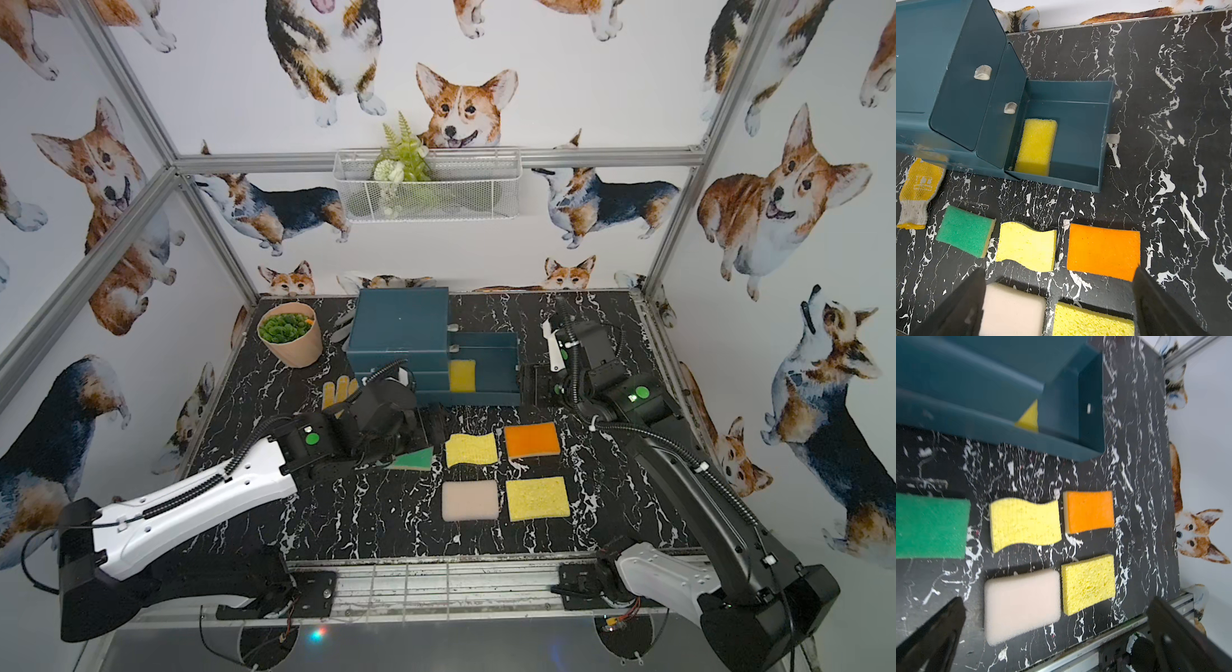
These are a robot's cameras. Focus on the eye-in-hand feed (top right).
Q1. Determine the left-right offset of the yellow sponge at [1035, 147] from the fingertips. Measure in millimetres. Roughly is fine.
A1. Left: 52 mm.

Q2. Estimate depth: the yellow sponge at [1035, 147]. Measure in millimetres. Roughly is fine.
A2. 385 mm.

